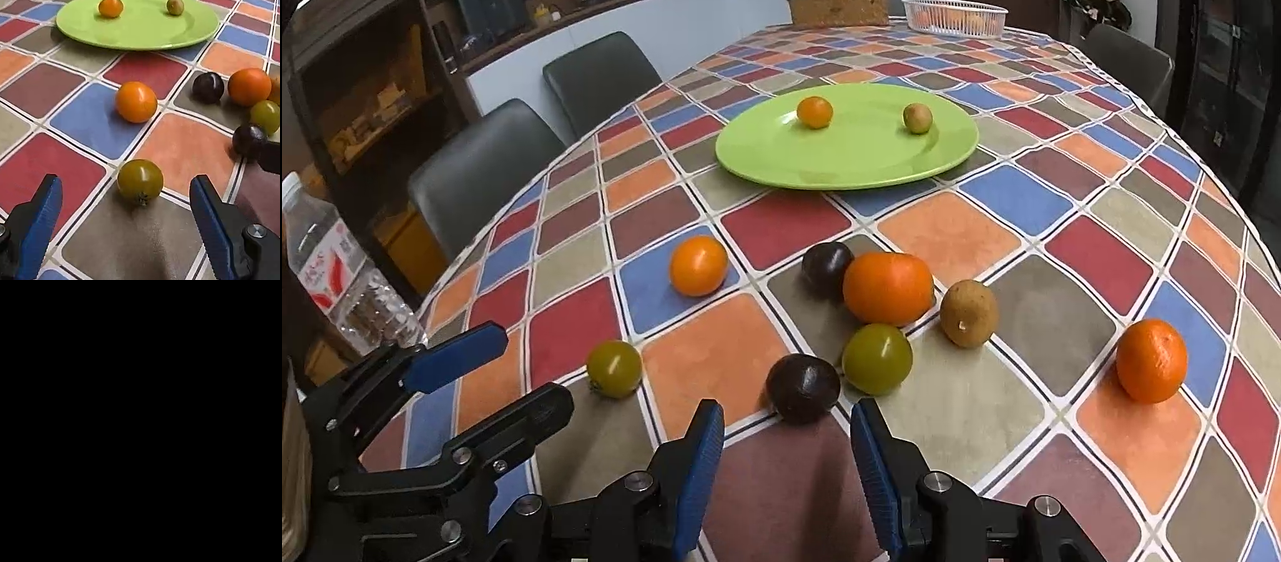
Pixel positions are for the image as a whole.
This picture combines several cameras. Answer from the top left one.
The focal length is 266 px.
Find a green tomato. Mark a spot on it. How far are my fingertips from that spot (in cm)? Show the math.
Where the fingertips would meet: pixel (125, 181), depth ≈ 13.1 cm
Green tomato: pixel (140, 182), depth ≈ 14.4 cm
Ahead = object depth - fingertip depth = 14.4 - 13.1 = 1.3 cm
Right of the fingertips ≈ 0.8 cm
Down from the fingertips ≈ 0.4 cm
Distance = sqrt(ahead^2 + right^2 + down^2) = sqrt(1.3^2 + 0.8^2 + 0.4^2) = 1.6 cm
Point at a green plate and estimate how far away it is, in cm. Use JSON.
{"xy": [137, 35], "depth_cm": 31.5}
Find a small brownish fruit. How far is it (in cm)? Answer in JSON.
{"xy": [175, 6], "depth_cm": 35.1}
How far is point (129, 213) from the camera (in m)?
0.15
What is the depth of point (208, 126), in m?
0.20
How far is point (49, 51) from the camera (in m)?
0.30
